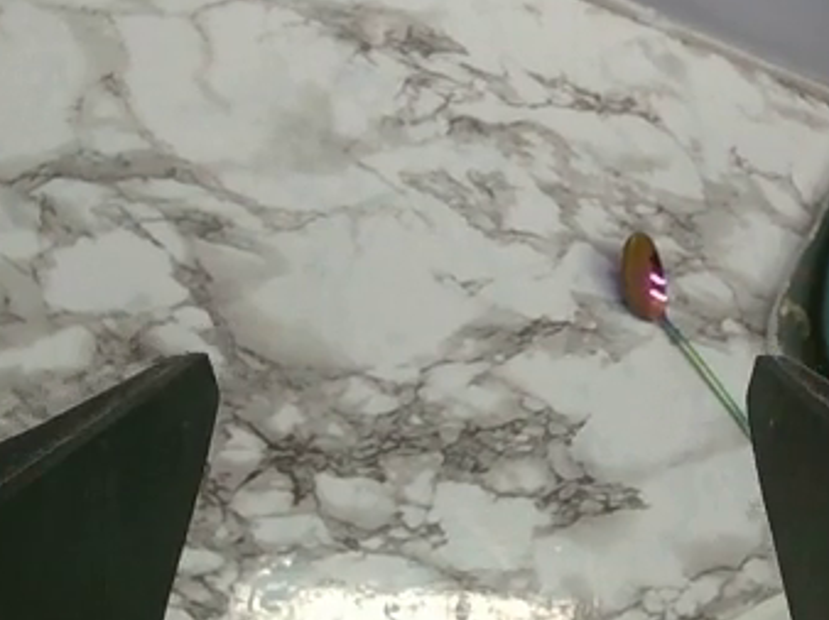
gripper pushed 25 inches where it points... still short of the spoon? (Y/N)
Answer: N
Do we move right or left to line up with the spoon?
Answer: right
